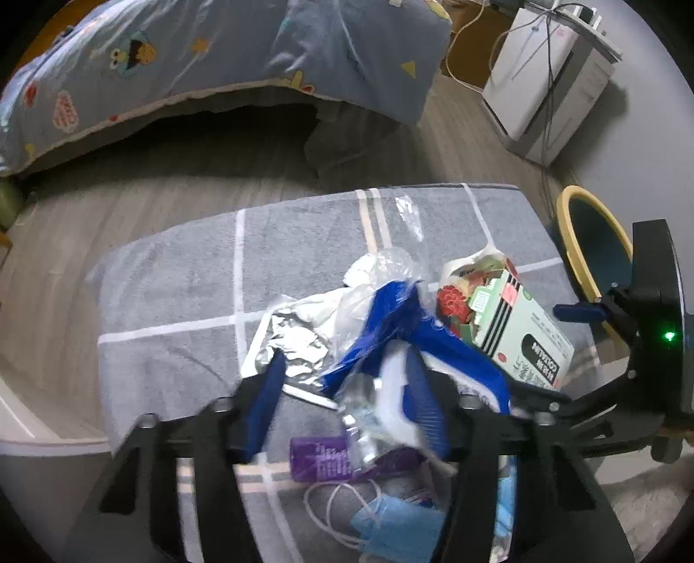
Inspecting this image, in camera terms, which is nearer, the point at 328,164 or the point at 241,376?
the point at 241,376

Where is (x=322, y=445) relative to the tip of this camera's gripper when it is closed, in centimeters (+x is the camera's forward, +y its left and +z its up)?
(1.3, 1.5, -6.4)

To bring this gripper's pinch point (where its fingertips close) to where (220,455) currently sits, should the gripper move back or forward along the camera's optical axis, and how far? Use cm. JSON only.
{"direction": "back", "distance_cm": 7.7}

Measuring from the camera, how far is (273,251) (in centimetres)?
21.8

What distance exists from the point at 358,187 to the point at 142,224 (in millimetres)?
507

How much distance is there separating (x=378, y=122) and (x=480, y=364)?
57.0cm

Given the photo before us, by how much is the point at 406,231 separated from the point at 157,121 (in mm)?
959

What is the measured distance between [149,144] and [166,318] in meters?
0.76

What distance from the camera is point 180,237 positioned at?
0.694ft

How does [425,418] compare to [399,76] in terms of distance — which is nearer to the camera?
[425,418]

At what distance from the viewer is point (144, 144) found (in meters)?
0.57

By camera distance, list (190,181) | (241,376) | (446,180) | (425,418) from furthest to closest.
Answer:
1. (446,180)
2. (190,181)
3. (241,376)
4. (425,418)

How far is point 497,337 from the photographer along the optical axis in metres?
0.17

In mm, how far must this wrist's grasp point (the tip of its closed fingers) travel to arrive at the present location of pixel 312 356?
54

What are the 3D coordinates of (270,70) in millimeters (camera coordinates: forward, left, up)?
(347, 138, 385)

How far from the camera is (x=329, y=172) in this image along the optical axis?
569 mm

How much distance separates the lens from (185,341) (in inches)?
7.05

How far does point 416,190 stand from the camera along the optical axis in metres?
0.26

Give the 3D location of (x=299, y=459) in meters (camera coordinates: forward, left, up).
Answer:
(0.134, 0.029, -0.104)

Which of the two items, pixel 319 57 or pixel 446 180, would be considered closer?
pixel 319 57

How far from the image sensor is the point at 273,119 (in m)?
0.64

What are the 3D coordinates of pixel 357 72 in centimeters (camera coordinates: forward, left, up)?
(34.4, -1.7, 36.2)

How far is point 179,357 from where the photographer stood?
0.17m

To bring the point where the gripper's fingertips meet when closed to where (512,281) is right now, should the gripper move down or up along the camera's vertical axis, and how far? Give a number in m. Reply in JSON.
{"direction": "up", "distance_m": 0.038}

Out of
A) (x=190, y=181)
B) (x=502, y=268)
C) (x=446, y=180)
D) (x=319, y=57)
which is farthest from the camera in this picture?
(x=446, y=180)

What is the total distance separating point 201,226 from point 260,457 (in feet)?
0.67

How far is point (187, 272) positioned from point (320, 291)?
11.8 cm
